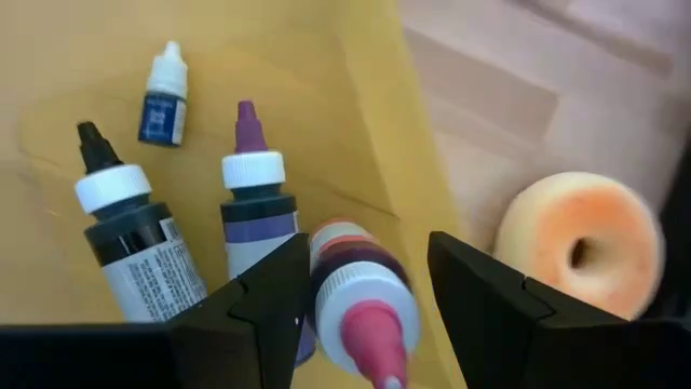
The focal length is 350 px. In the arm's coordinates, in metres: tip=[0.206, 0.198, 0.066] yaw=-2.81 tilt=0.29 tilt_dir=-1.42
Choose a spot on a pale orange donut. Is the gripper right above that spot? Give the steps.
Pale orange donut: pixel (578, 243)
Going straight down, the gripper lands at: (379, 255)
Error right in the image ≈ 0.119 m
Error up in the image ≈ -0.013 m (as if seen from straight overhead; perspective puts the point's pixel above the landing spot)
Image right, in the arm's axes = (cos(yaw), sin(yaw)) = (cos(-2.81), sin(-2.81)) = (-0.946, -0.326)
Image up, in the arm's axes = (-sin(yaw), cos(yaw)) = (0.326, -0.946)
Move = error right × image right + error up × image up = 0.119 × (-0.946, -0.326) + (-0.013) × (0.326, -0.946) = (-0.117, -0.026) m
New position = tip + move = (0.206, 0.198) + (-0.117, -0.026) = (0.089, 0.172) m
Distance to move = √((-0.117)² + (-0.026)²) = 0.120 m
Lined up (within 0.02 m)? 0.120 ≥ 0.02, so no
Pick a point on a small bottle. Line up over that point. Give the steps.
Small bottle: pixel (352, 269)
Going straight down, the gripper lands at: (379, 255)
Error right in the image ≈ -0.010 m
Error up in the image ≈ 0.000 m
Image right, in the arm's axes = (cos(yaw), sin(yaw)) = (cos(-2.81), sin(-2.81)) = (-0.946, -0.326)
Image up, in the arm's axes = (-sin(yaw), cos(yaw)) = (0.326, -0.946)
Move = error right × image right + error up × image up = -0.010 × (-0.946, -0.326) + 0.000 × (0.326, -0.946) = (0.009, 0.003) m
New position = tip + move = (0.206, 0.198) + (0.009, 0.003) = (0.215, 0.201) m
Distance to move = √(0.009² + 0.003²) = 0.009 m
Lined up before moving (within 0.02 m)? 0.009 < 0.02, so yes
